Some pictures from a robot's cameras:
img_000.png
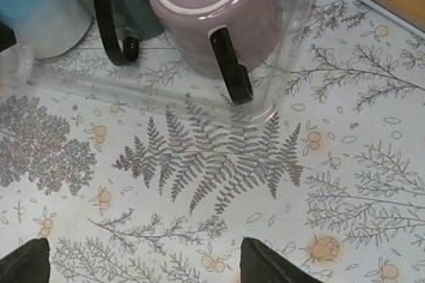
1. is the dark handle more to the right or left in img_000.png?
left
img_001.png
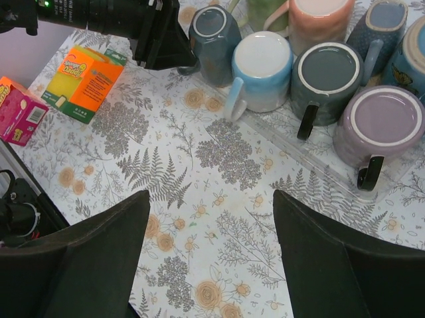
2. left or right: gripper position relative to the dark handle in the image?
left
